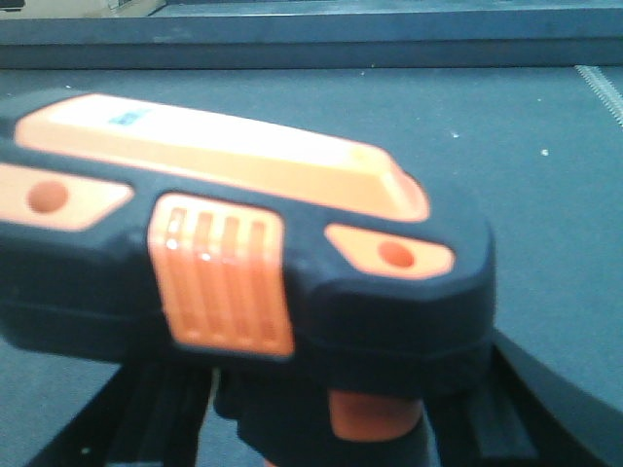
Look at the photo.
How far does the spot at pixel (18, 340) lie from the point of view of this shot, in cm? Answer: 7.1 centimetres
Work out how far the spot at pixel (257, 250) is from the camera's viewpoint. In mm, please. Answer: 66 millimetres
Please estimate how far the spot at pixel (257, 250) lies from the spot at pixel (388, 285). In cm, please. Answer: 1.8 centimetres
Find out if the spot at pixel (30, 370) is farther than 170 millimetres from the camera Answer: Yes
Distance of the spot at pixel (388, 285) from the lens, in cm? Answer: 6.4 centimetres
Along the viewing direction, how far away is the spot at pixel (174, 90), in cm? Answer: 71.1 centimetres
